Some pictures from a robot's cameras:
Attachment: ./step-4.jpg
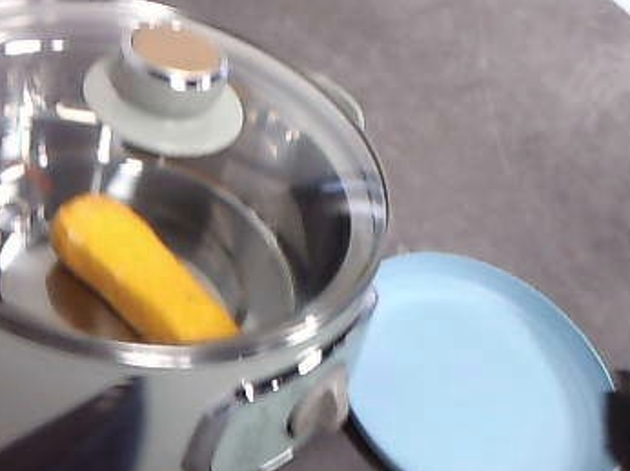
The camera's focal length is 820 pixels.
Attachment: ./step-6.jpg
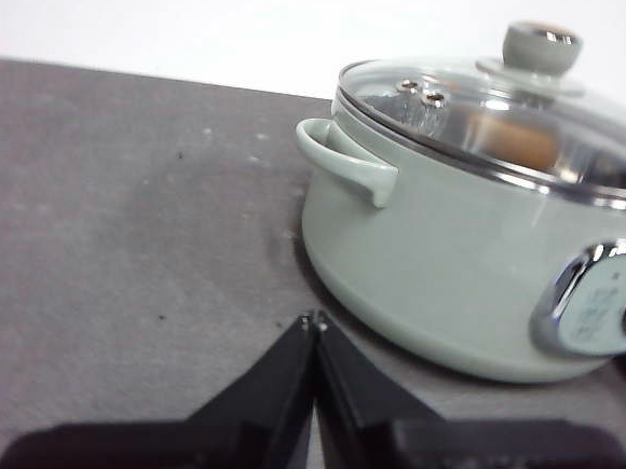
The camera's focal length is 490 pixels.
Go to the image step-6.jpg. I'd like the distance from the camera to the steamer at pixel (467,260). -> 24.4 centimeters
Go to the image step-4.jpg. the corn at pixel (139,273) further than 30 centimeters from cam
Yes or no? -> yes
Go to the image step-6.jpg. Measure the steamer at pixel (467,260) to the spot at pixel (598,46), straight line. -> 79.6 centimeters
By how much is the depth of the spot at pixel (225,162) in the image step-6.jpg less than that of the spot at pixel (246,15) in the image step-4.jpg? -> 26.6 centimeters
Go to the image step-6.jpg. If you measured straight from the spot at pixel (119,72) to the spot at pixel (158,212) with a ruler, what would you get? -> 40.2 centimeters
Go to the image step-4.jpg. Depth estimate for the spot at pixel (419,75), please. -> 79.7 centimeters
